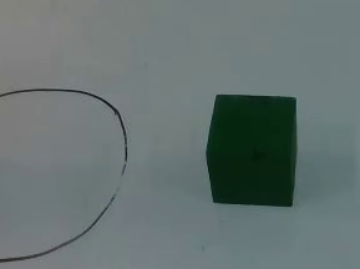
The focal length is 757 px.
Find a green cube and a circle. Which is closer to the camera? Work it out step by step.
Green cube: at (253, 149), depth ≈ 42.4 cm
Circle: at (16, 173), depth ≈ 49.1 cm
Compare the depths: 42.4 < 49.1
Answer: green cube
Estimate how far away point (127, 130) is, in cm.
51.1
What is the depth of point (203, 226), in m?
0.457
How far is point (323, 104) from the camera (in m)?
0.519
